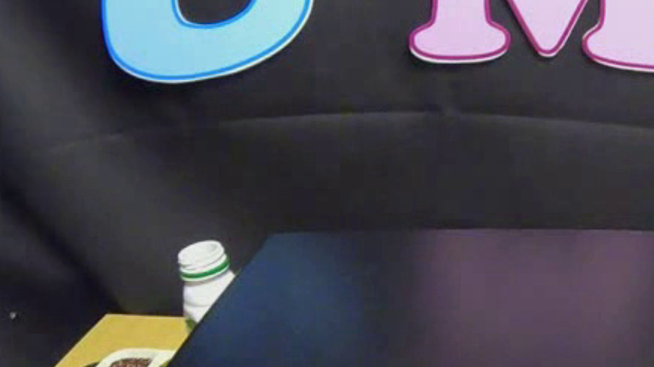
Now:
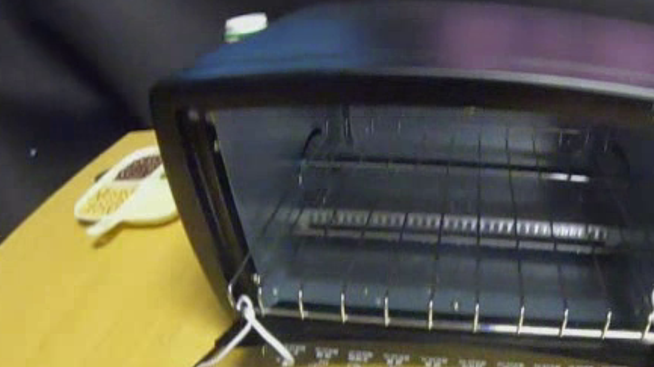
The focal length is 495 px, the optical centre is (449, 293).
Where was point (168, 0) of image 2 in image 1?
[127, 169]
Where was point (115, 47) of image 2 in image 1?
[85, 212]
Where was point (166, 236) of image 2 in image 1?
out of view
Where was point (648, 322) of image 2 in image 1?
out of view
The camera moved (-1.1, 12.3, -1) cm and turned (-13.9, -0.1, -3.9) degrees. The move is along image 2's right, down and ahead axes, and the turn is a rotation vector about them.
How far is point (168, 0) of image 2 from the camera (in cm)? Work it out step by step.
Match in image 1: (127, 169)
Lens distortion: too large to triangulate
Depth ≈ 50.3 cm
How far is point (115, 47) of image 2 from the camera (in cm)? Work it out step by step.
Match in image 1: (85, 212)
Lens distortion: too large to triangulate
Depth ≈ 53.4 cm
